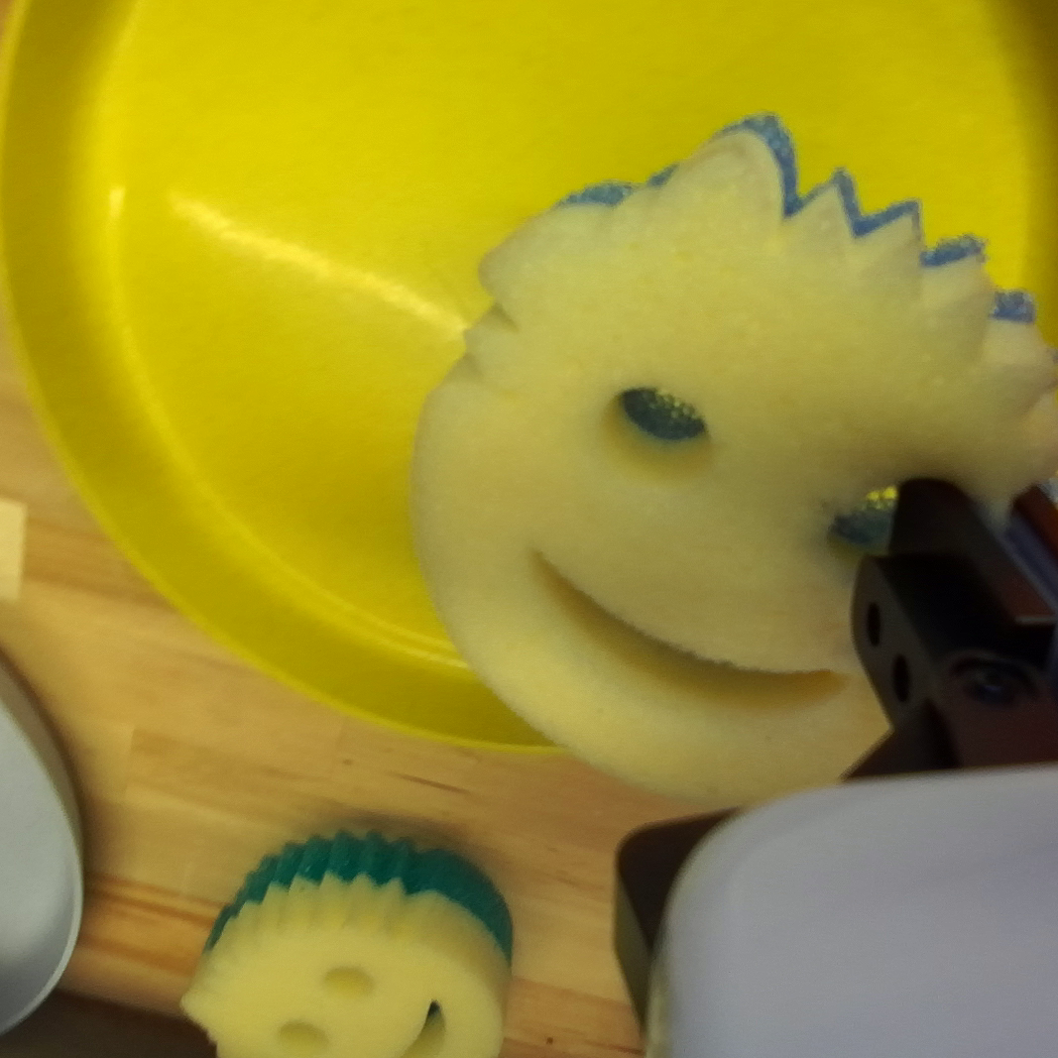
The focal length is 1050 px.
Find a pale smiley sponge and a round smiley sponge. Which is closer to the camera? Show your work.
Pale smiley sponge: at (743, 358), depth: about 13.9 cm
Round smiley sponge: at (353, 968), depth: about 33.5 cm
Comparison: 13.9 < 33.5
Closer to the camera: pale smiley sponge
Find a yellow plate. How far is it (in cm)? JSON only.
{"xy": [274, 162], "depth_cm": 24.5}
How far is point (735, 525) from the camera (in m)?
0.154
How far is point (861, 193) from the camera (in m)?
0.240
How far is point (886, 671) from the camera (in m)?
0.139
